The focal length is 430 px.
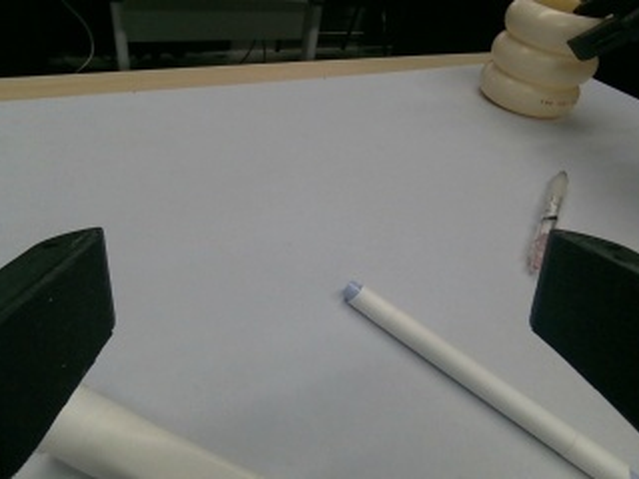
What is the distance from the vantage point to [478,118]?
452 millimetres

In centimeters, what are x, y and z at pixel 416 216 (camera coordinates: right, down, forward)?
(6.6, -1.6, 30.3)

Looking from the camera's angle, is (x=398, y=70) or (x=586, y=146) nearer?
(x=586, y=146)

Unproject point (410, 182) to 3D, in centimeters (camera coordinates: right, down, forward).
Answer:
(6.9, -4.3, 33.5)

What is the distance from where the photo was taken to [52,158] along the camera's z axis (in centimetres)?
27.8

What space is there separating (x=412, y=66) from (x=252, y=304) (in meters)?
0.475

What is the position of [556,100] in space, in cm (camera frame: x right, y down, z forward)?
(23.8, -14.0, 45.1)

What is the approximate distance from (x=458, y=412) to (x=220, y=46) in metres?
1.977

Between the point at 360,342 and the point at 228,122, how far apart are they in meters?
0.227

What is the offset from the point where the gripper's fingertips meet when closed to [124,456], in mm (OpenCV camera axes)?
(-70, 68, 30)

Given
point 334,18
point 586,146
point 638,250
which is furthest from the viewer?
point 334,18

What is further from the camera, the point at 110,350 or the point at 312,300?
the point at 312,300

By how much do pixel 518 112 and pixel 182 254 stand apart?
1.287 ft

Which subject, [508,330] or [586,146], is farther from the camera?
[586,146]

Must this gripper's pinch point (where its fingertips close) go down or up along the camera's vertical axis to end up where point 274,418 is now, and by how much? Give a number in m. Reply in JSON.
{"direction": "down", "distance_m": 0.067}

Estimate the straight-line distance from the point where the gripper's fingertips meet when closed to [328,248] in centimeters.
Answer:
14.8

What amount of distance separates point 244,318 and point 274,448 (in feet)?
0.210

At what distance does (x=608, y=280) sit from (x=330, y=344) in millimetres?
142

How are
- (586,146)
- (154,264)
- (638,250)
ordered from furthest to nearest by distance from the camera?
1. (586,146)
2. (638,250)
3. (154,264)

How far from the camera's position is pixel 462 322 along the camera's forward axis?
236 mm

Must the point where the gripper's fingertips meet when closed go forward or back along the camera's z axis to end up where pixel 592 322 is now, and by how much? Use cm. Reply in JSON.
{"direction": "back", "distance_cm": 2.8}

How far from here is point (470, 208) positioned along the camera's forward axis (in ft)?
1.056

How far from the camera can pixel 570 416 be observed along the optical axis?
0.672 feet

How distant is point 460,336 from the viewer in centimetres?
22.8

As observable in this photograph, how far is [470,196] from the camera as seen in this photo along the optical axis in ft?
1.098

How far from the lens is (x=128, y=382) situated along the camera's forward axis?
17.4cm

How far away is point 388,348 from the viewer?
0.701 ft
